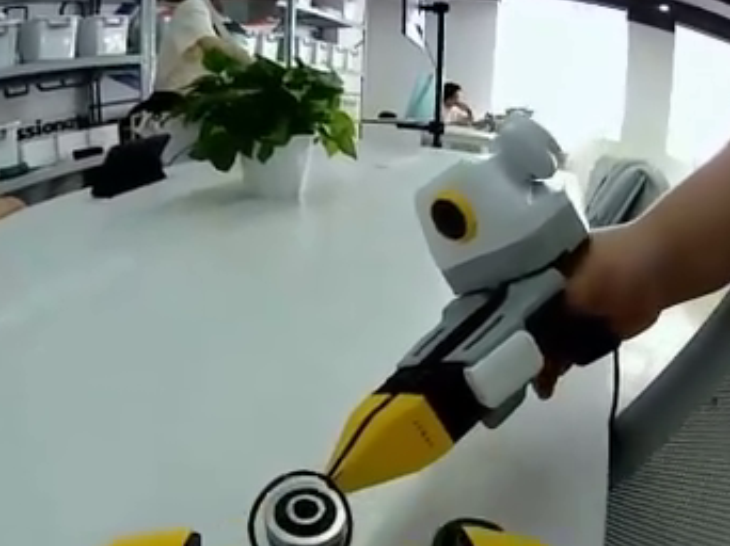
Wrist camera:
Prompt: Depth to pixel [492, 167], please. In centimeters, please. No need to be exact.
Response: It's about 21 centimeters away.

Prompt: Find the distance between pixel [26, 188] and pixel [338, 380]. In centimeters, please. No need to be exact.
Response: ~232 centimeters

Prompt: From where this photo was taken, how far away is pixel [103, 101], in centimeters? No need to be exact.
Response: Looks like 239 centimeters.

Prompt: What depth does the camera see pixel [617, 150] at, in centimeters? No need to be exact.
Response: The depth is 415 centimeters.

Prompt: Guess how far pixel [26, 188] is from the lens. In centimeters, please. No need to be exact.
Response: 182 centimeters from the camera.

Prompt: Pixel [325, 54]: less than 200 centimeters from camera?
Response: No.

